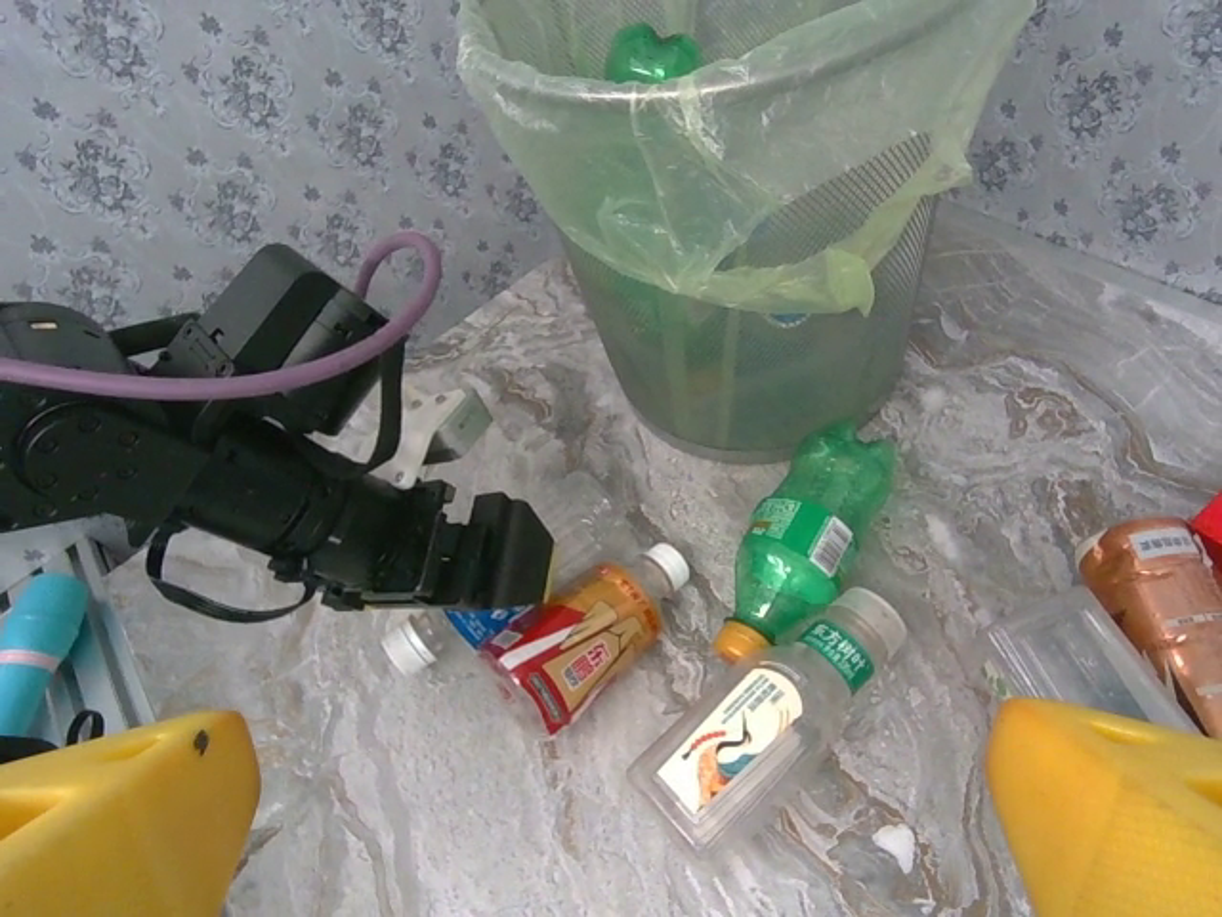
- If the image were rotated 90 degrees clockwise, would the copper-brown bottle located at x=1148, y=572 be above or below the green bottle located at x=799, y=545?
= below
- Which side of the green bottle located at x=799, y=545 is the inner side, facing the copper-brown bottle located at x=1148, y=572, in the image, left or right?
= right
